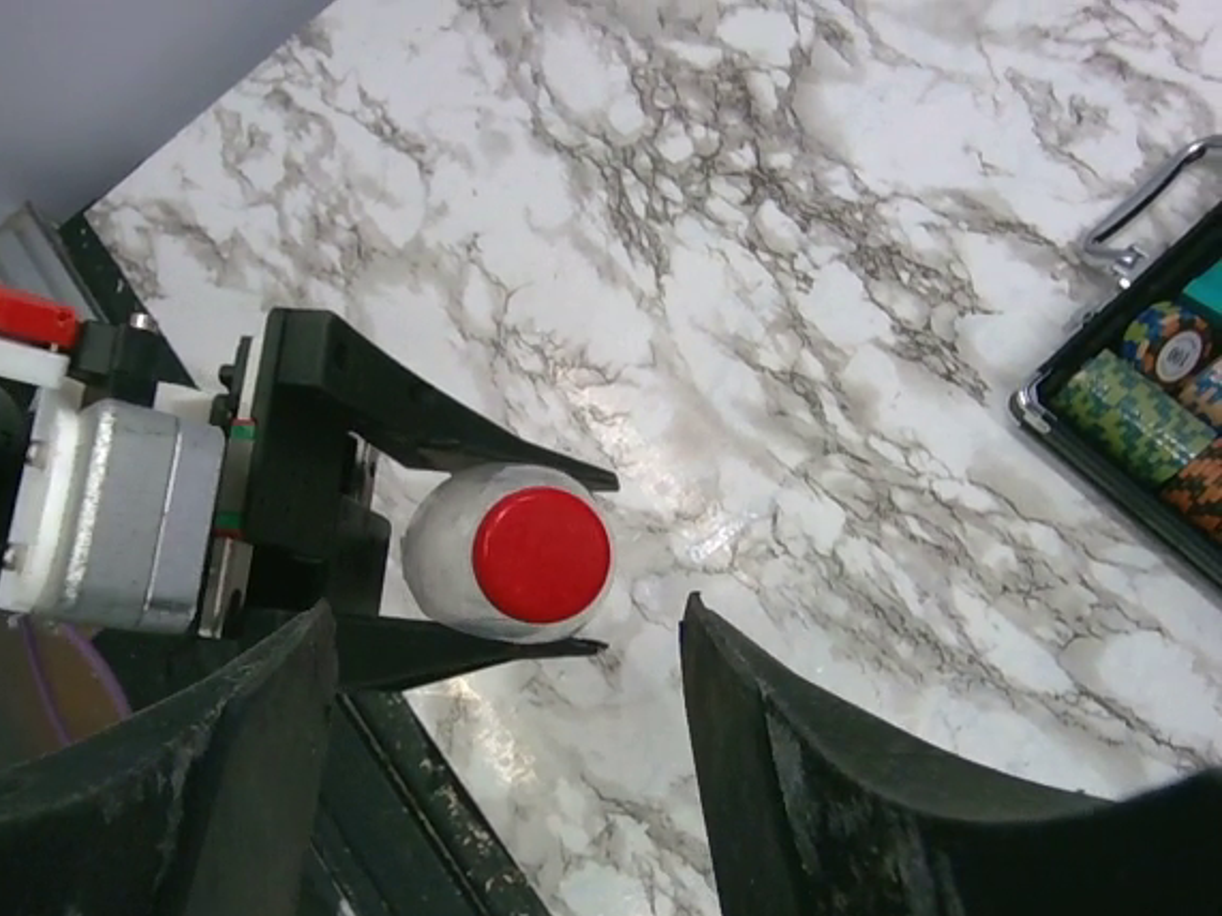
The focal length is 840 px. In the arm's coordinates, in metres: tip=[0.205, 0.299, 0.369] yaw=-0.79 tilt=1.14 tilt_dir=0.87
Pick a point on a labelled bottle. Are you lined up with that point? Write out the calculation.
Labelled bottle: pixel (510, 542)
Going straight down, the gripper lands at: (661, 701)
Error right in the picture ≈ -0.007 m
Error up in the picture ≈ 0.023 m
Picture right, in the arm's axes = (cos(yaw), sin(yaw)) = (cos(-0.79), sin(-0.79)) = (0.704, -0.710)
Picture up, in the arm's axes = (-sin(yaw), cos(yaw)) = (0.710, 0.704)
Move = error right × picture right + error up × picture up = -0.007 × (0.704, -0.710) + 0.023 × (0.710, 0.704) = (0.011, 0.021) m
New position = tip + move = (0.205, 0.299) + (0.011, 0.021) = (0.216, 0.320) m
Distance to move = √(0.011² + 0.021²) = 0.024 m
Lined up (within 0.02 m)? 0.024 ≥ 0.02, so no
